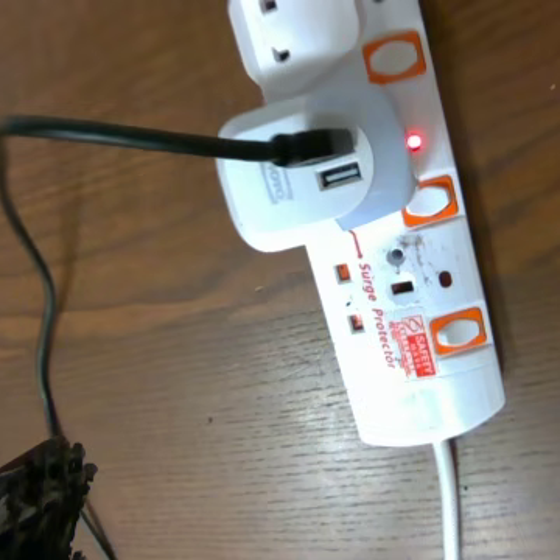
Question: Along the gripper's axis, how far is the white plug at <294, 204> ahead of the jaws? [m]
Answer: Around 0.095 meters to go.

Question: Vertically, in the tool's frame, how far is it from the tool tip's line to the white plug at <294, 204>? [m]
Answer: The white plug at <294, 204> is 0.022 meters up.

